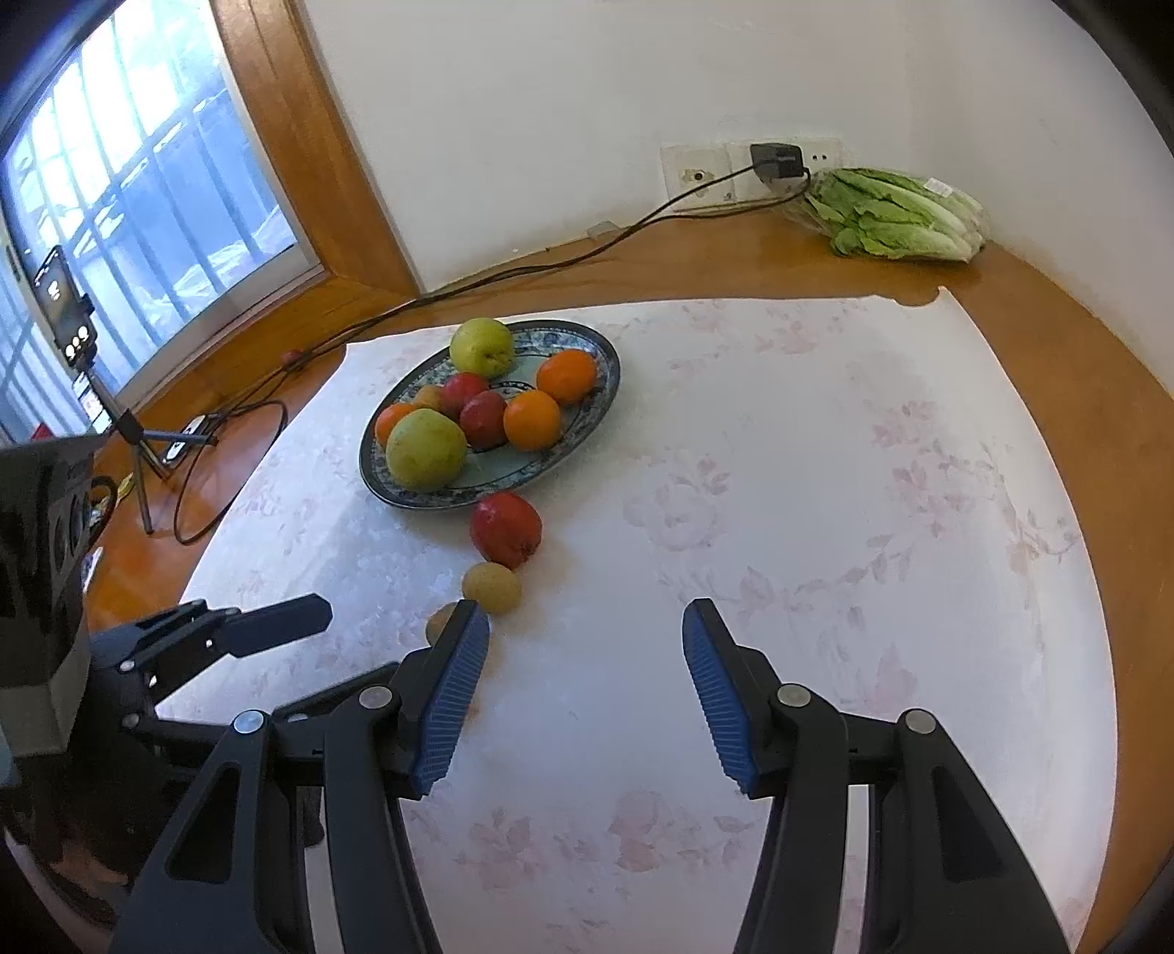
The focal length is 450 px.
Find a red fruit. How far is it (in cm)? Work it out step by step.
Location: (507, 528)
Edge pixels: (478, 502), (530, 554)
Apparent size = sqrt((530 - 478)^2 + (554 - 502)^2) = 74 px
Actual size ≈ 3.4 cm
Distance from the camera = focal length * actual size / apparent size = 450 * 3.4 / 74 = 20.7 cm
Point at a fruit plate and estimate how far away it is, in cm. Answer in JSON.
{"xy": [503, 468], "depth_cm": 24.6}
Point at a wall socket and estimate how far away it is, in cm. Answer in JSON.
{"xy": [687, 166], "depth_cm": 44.1}
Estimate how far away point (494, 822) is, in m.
0.136
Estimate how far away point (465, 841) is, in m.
0.131
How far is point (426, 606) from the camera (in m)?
0.205
